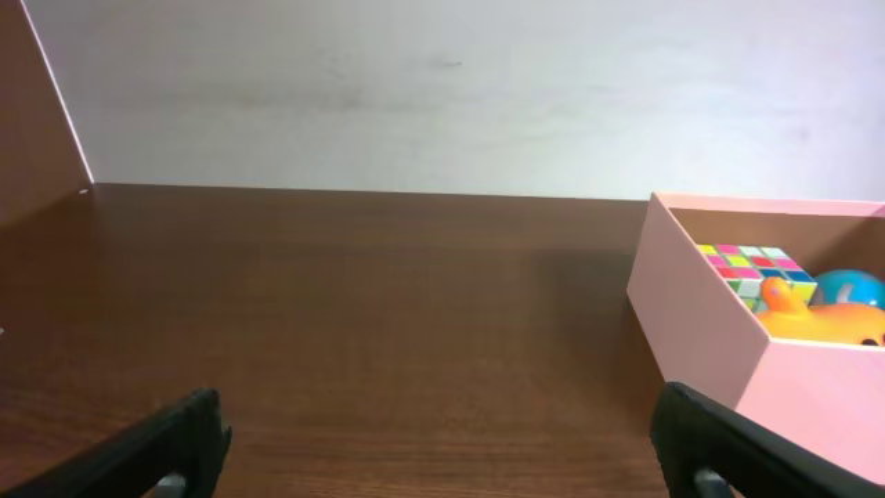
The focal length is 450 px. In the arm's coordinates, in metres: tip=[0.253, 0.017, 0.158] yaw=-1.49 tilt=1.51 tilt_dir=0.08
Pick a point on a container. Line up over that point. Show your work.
Container: pixel (692, 325)
Spot straight below the gripper: below the image
Gap right in the image ≈ 0.165 m
Gap up in the image ≈ 0.164 m
Image right, in the arm's axes = (cos(yaw), sin(yaw)) = (cos(-1.49), sin(-1.49)) = (0.081, -0.997)
Image up, in the arm's axes = (-sin(yaw), cos(yaw)) = (0.997, 0.081)
Move = gap right · image right + gap up · image up = 0.165 · (0.081, -0.997) + 0.164 · (0.997, 0.081) = (0.177, -0.151) m
Target = tip + move = (0.253, 0.017) + (0.177, -0.151) = (0.430, -0.134) m
Distance to move = √(0.177² + (-0.151)²) = 0.233 m
Already lined up (within 0.02 m)? 0.233 ≥ 0.02, so no
